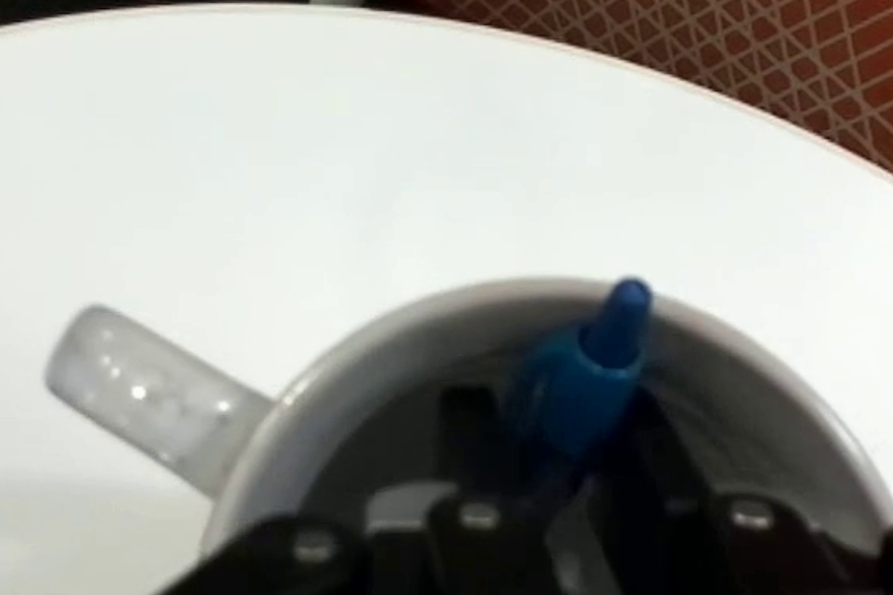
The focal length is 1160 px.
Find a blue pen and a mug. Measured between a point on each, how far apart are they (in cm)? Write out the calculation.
Blue pen: at (572, 388), depth ≈ 14.6 cm
Mug: at (293, 431), depth ≈ 14.4 cm
Difference in the image plane ≈ 3.6 cm
Depth difference = 14.6 − 14.4 = 0.2 cm
Straight-line distance = √(difference in the image plane² + depth difference²) = √(3.6² + 0.2²) = 3.6 cm
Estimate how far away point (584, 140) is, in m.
0.271
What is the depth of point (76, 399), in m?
0.163
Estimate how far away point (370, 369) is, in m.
0.151
